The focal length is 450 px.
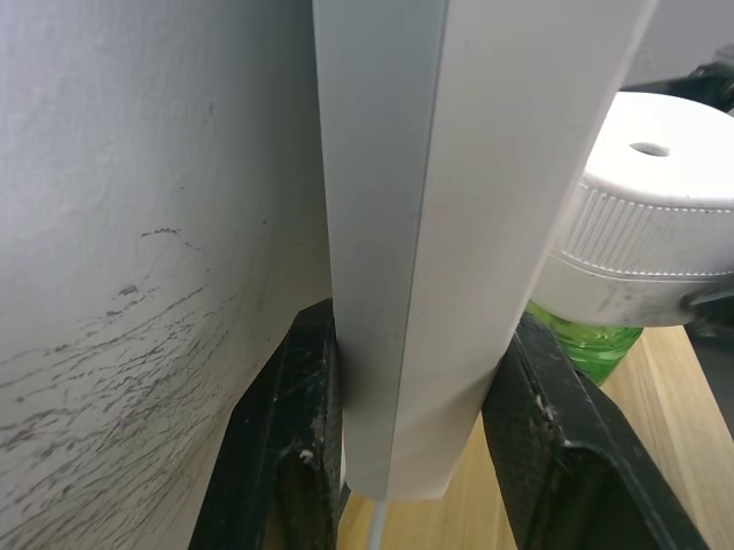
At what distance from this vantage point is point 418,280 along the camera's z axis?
0.061 m

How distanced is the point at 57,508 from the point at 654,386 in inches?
18.45

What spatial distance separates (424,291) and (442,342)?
0.034ft

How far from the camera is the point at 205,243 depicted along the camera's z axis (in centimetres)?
7.5

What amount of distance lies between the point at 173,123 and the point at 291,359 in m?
0.038

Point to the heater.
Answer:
(642,218)

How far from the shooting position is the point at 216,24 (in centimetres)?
6.3

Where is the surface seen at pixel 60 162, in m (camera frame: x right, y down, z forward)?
(-0.035, -0.013, 0.051)

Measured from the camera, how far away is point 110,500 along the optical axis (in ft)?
0.248

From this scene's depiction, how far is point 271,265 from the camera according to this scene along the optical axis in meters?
0.095

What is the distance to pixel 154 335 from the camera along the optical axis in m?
0.072

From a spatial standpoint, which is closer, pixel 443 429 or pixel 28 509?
pixel 28 509

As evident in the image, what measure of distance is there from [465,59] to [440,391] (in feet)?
0.171

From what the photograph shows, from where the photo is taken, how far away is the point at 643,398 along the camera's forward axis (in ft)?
1.310

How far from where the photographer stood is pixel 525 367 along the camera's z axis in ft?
0.214

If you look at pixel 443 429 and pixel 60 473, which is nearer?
pixel 60 473

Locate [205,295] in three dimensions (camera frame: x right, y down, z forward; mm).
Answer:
(-28, 4, 79)
